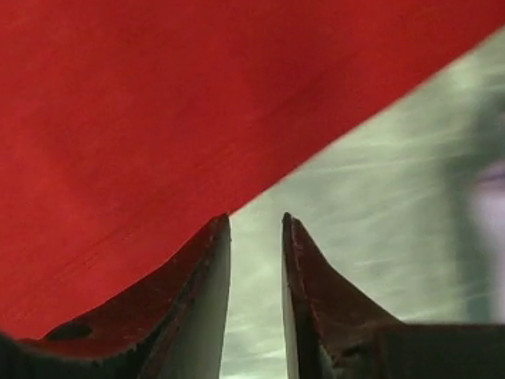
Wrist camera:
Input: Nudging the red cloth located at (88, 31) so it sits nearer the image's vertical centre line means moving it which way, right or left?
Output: Right
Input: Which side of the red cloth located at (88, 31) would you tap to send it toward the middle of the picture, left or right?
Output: Left
